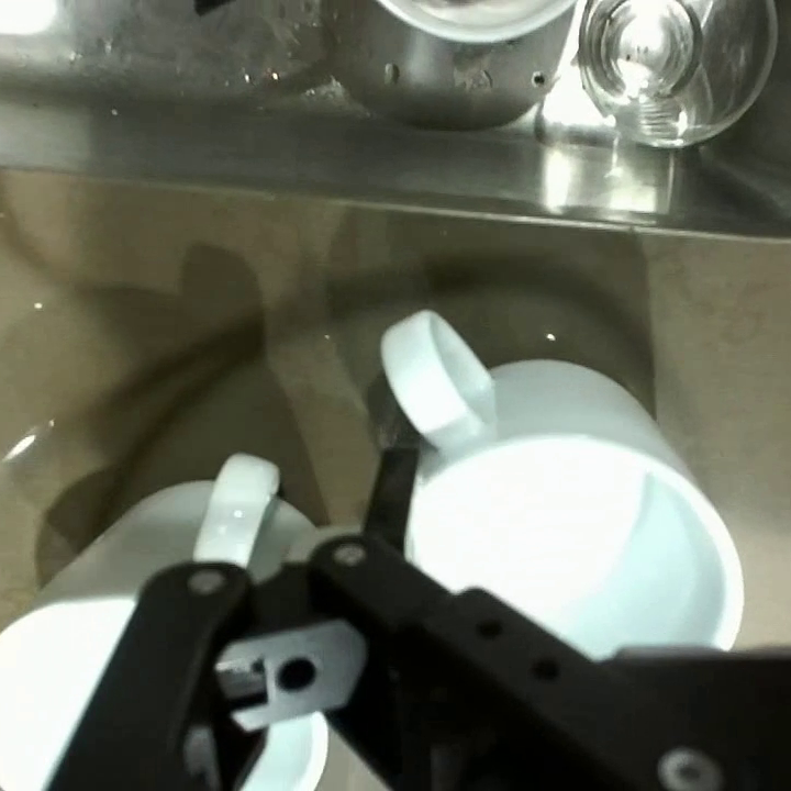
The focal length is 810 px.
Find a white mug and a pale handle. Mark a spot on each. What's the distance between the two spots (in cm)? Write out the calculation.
White mug: at (220, 520), depth ~ 19.1 cm
Pale handle: at (439, 380), depth ~ 17.6 cm
Difference in the image plane ~ 6.2 cm
Depth difference = 19.1 - 17.6 = 1.5 cm
Straight-line distance = sqrt(difference in the image plane**2 + depth difference**2) = sqrt(6.2**2 + 1.5**2) = 6.4 cm
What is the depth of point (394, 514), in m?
0.128
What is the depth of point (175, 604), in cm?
10.2
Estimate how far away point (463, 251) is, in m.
0.231
